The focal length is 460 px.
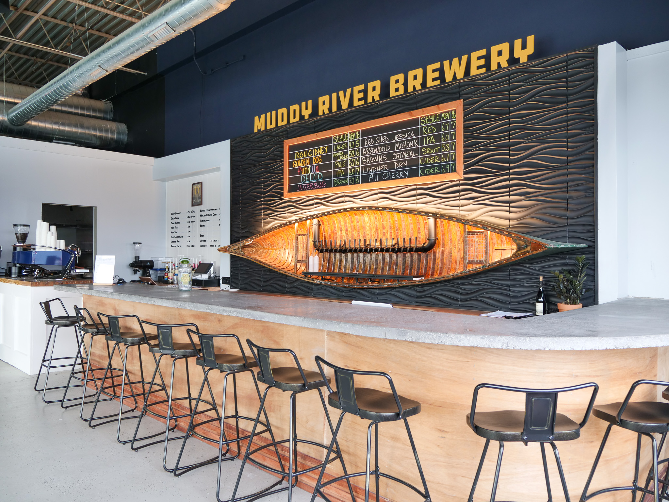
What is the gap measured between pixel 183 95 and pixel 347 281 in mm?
5103

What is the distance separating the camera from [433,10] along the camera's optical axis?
15.6 ft

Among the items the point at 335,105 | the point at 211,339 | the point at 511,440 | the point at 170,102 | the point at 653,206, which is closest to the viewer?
the point at 511,440

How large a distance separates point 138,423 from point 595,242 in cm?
367

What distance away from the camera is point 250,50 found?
6.82m

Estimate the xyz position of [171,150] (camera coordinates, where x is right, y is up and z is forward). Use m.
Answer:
(-2.98, 1.84, 8.47)

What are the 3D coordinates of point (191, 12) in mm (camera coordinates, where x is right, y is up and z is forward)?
(-1344, 2239, 4367)

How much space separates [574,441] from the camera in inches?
86.0

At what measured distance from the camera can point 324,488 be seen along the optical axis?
109 inches

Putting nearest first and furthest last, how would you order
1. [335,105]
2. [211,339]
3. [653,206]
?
[211,339] < [653,206] < [335,105]

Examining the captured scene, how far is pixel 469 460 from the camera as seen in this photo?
2.25 meters

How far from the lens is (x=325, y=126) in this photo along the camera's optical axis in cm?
542

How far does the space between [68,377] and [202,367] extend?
2.79 meters

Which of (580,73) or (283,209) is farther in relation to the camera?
(283,209)

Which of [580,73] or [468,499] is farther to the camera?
[580,73]

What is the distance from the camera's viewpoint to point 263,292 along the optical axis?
6.18m

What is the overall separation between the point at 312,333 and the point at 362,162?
2648mm

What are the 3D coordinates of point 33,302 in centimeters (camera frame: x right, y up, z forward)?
(-348, -60, 537)

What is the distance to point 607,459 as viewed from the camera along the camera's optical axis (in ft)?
7.32

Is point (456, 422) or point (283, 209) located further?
point (283, 209)

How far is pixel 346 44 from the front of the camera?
5.55 m

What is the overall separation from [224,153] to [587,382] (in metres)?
5.85

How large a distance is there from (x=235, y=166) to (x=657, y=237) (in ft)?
16.7
